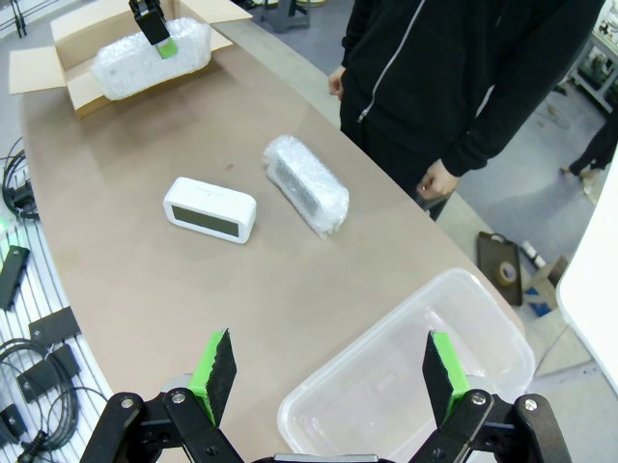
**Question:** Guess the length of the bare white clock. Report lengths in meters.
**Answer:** 0.140

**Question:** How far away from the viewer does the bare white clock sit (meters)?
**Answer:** 0.488

